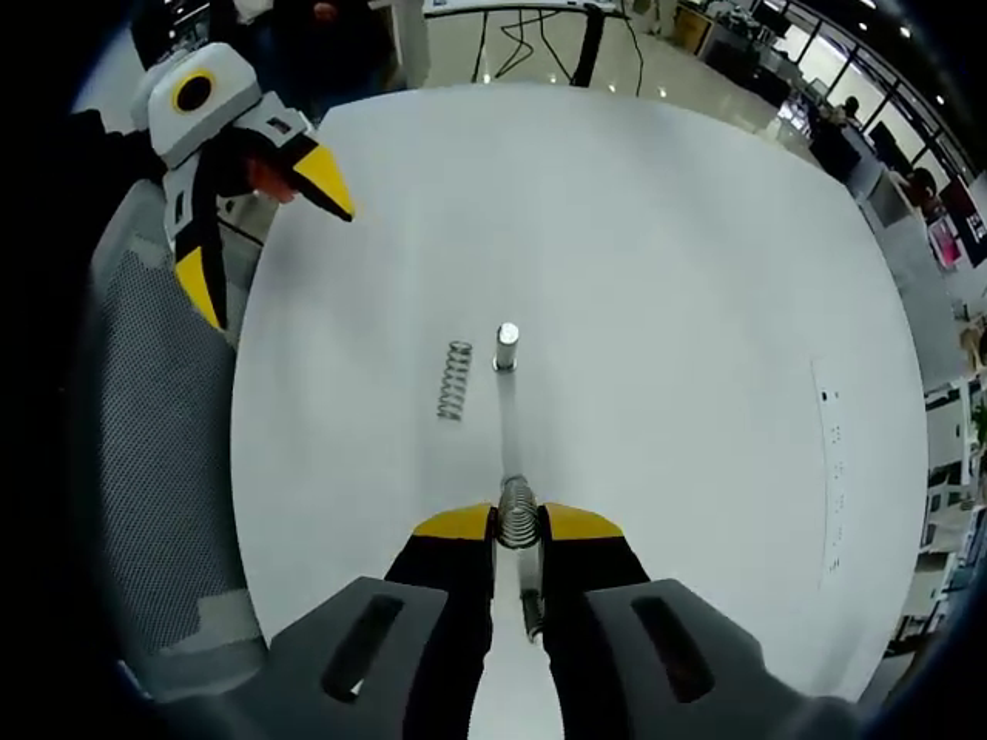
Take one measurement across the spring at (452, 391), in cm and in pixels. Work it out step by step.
Real size ≈ 5.3 cm
Edge pixels: (448, 418), (461, 342)
Size in the image = √((461 − 448)² + (418 − 342)²) = 77 px
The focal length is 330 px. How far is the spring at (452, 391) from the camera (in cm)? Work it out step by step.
Depth = focal length × real size / size in the image = 330 × 5.3 / 77 = 22.7 cm
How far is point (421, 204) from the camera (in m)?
0.264
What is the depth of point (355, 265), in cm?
24.3
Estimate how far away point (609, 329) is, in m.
0.235
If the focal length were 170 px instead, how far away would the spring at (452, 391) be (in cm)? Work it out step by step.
Depth = focal length × real size / size in the image = 170 × 5.3 / 77 = 11.7 cm
